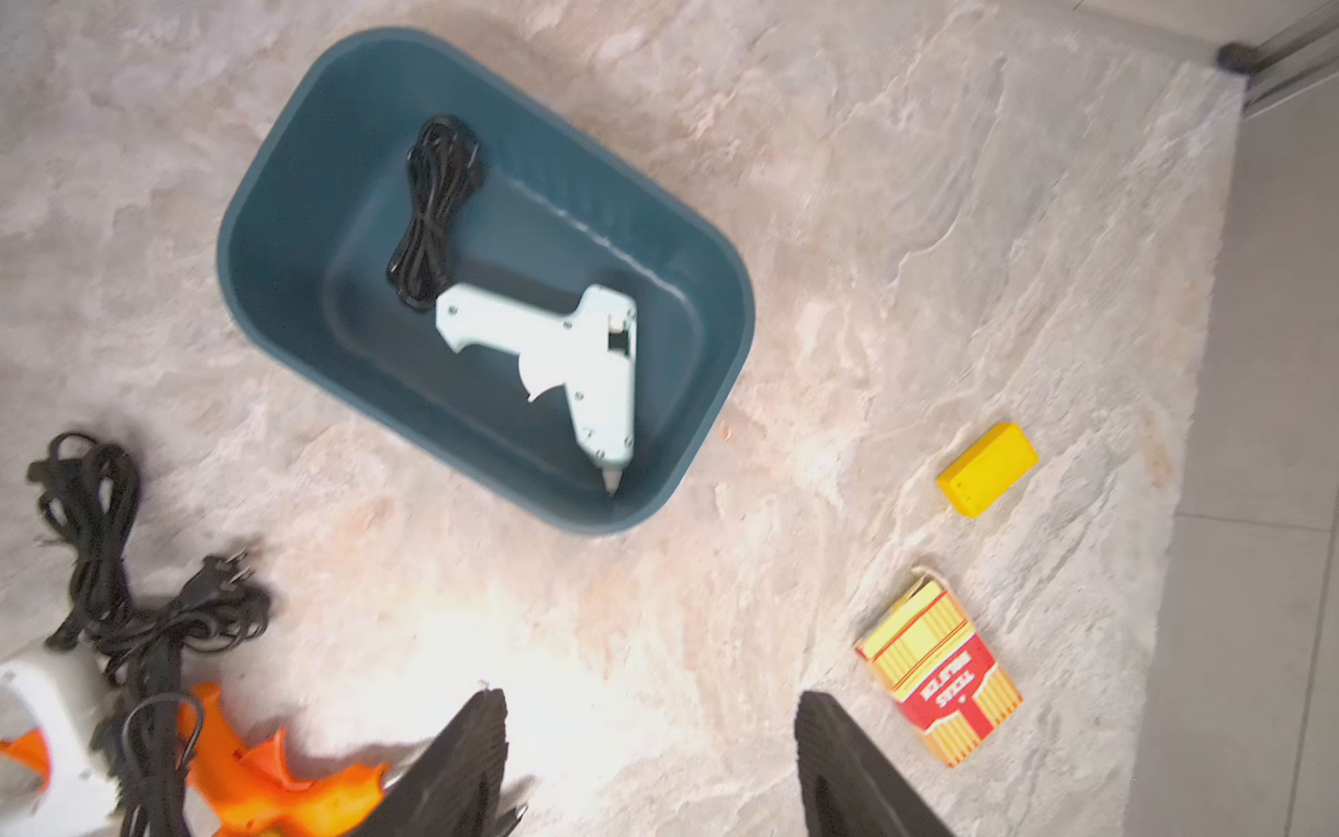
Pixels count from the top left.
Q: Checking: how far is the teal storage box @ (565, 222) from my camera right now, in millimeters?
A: 303 millimeters, roughly.
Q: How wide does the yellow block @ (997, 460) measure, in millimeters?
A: 36 millimeters wide.
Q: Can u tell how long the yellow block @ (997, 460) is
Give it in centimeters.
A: I'd say 6.7 centimeters.
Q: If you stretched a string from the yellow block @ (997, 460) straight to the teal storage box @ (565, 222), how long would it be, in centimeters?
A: Somewhere around 32.3 centimeters.
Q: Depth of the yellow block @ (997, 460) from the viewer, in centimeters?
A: It's roughly 31.5 centimeters from the lens.
